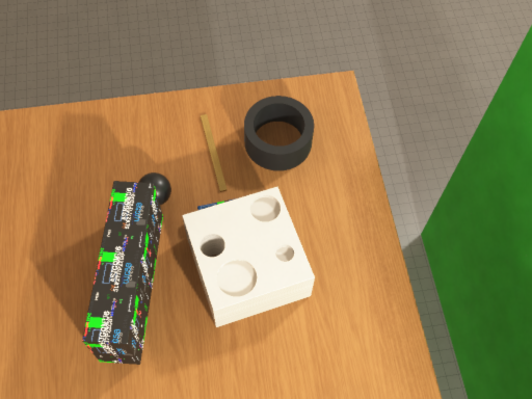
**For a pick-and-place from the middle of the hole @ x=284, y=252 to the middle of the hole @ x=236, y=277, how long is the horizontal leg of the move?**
Approx. 70 mm.

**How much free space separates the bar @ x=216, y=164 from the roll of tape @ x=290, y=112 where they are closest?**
Approx. 44 mm.

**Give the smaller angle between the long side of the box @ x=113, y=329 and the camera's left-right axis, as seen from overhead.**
Approx. 86 degrees.

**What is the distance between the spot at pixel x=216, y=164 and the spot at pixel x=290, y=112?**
Approx. 138 mm.

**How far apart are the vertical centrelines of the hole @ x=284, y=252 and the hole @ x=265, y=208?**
Approx. 70 mm.

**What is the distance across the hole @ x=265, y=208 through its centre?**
Approx. 41 mm.

